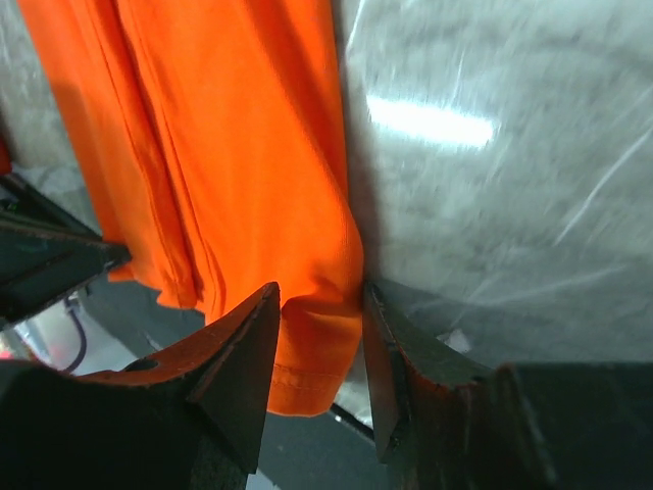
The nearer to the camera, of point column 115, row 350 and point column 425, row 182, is point column 425, row 182.
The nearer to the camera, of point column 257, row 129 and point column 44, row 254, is point column 257, row 129.
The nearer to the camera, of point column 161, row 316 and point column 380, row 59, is point column 380, row 59.
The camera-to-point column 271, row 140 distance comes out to 14.1 cm.
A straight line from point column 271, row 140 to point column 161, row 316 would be 21.4 cm long.
